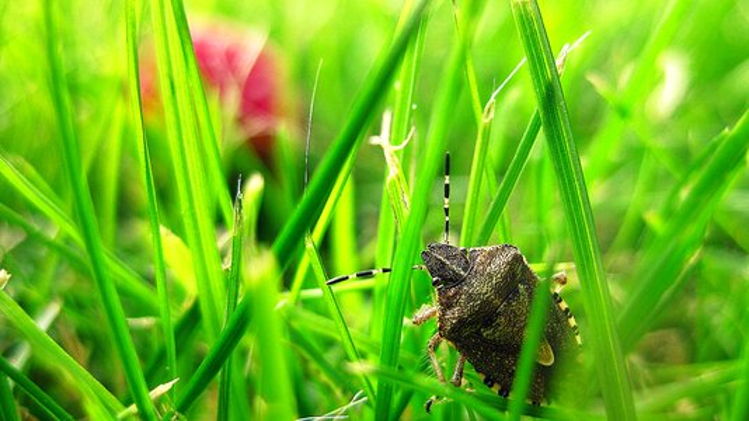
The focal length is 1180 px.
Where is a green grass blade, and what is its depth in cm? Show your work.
Position in the image: (337, 315)
Endpoints: (306, 239), (372, 400)
Size in the image = √((372 − 306)² + (400 − 239)²) = 174 px
True size ≈ 1.1 cm
Depth = focal length × true size ÷ size in the image = 1180 × 1.1 ÷ 174 = 7.5 cm
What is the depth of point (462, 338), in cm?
7.9
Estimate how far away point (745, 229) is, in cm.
10.5
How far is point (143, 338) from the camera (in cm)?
9.2
